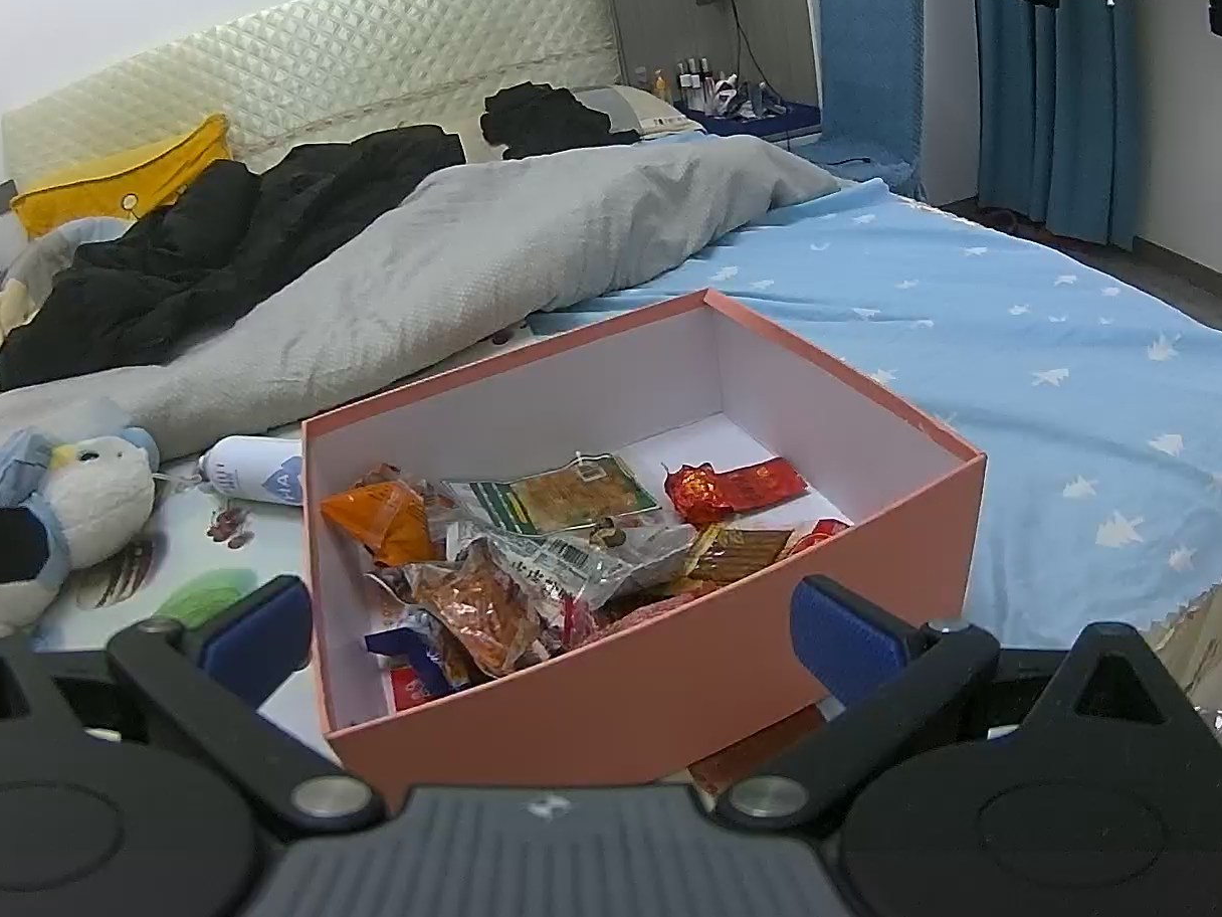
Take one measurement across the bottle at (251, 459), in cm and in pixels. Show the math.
Physical size ≈ 5.8 cm
Edge pixels: (250, 501), (252, 436)
Size in the image = √((252 - 250)² + (501 - 436)²) = 65 px
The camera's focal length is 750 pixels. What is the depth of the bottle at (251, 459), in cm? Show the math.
Distance from the camera = focal length · physical size / size in the image = 750 · 5.8 / 65 = 66.9 cm
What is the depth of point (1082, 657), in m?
0.070
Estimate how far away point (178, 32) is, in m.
1.721
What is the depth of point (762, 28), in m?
1.965
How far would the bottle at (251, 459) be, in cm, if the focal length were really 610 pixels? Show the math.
Distance from the camera = focal length · physical size / size in the image = 610 · 5.8 / 65 = 54.4 cm
